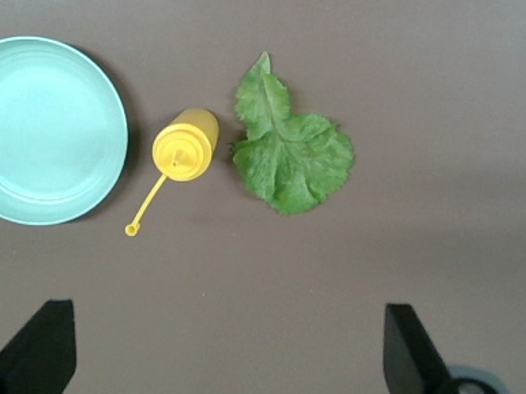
If the robot exchanged the positions of the yellow bottle at (x=181, y=152) and the leaf at (x=295, y=158), would the leaf at (x=295, y=158) appear on the right or left of the yellow bottle at (x=181, y=152)?
=> left
A cursor meant for the leaf at (x=295, y=158) was placed on the yellow bottle at (x=181, y=152) by mistake. Which direction, as seen in this photo, corrects it: left or right?
=> right
